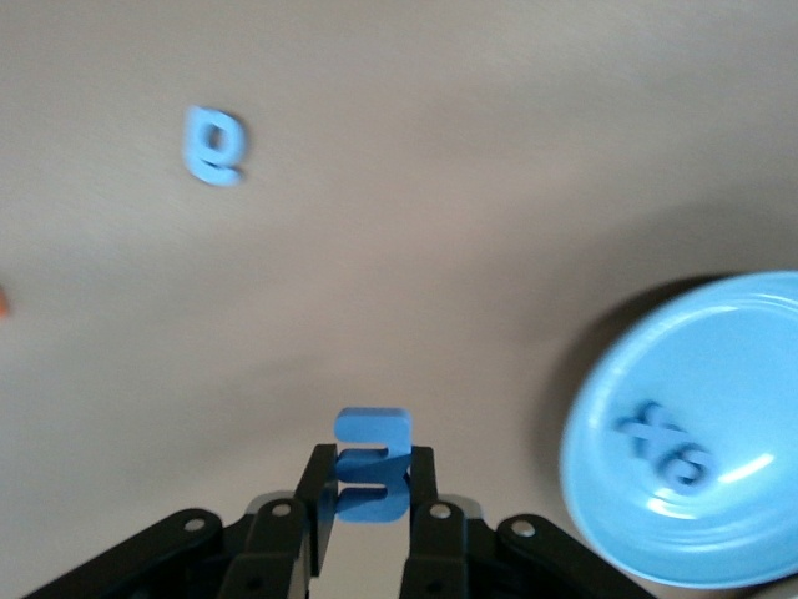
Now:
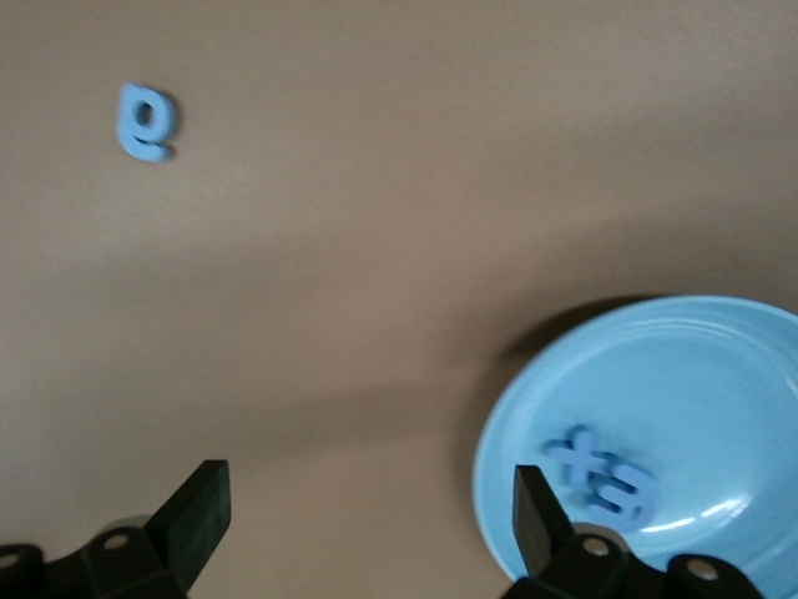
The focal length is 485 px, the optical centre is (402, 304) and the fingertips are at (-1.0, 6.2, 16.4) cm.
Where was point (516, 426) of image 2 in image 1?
[594, 407]
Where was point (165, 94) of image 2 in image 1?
[234, 115]
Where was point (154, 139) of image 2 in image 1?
[225, 162]
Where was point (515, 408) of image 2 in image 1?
[595, 391]
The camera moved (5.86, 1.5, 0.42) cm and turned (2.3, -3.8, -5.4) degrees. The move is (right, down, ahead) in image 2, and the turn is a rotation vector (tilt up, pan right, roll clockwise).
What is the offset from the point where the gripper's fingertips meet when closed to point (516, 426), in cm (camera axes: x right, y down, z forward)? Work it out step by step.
Match in image 1: (594, 407)
Lens distortion: small
Without the rotation = (594, 407) rotated by (-2.3, 3.8, 5.4) degrees = (622, 451)
Shift in x = 622 - 516 = 106 px
Pixels from centre = 622 - 402 = 220 px
Depth = (focal length * move right - pixels from centre * move ahead) / shift = (485 * 5.86 - 220 * 0.42) / 106 = (2842.1 - 92.4) / 106 = 2749.7 / 106 = 25.9 cm
Right of the camera = (x - centre x) * depth / focal length = (516 - 402) * 25.9 / 485 = 6.1 cm
Down from the camera = (y - centre y) * depth / focal length = (426 - 304) * 25.9 / 485 = 6.5 cm
Offset = (right, down, depth) - fingertips = (6.1, 6.5, 25.9) - (-1.0, 6.2, 16.4) = (7.1, 0.3, 9.5) cm
Is that point where the fingertips would close? no
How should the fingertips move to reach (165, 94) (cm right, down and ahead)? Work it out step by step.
Match in image 1: (234, 115)
Lens distortion: small
Without the rotation = (234, 115) rotated by (-2.3, 3.8, 5.4) degrees = (288, 128)
Shift in x = 288 - 165 = 123 px
Pixels from centre = 288 - 402 = -114 px
Depth = (focal length * move right - pixels from centre * move ahead) / shift = (485 * 5.86 - (-114) * 0.42) / 123 = (2842.1 - (-47.88)) / 123 = 2889.98 / 123 = 23.5 cm
Right of the camera: about -11.7 cm
Down from the camera: about -10.3 cm
Offset = (right, down, depth) - fingertips = (-11.7, -10.3, 23.5) - (-1.0, 6.2, 16.4) = (-10.7, -16.5, 7.1) cm
Is that point where the fingertips would close? no
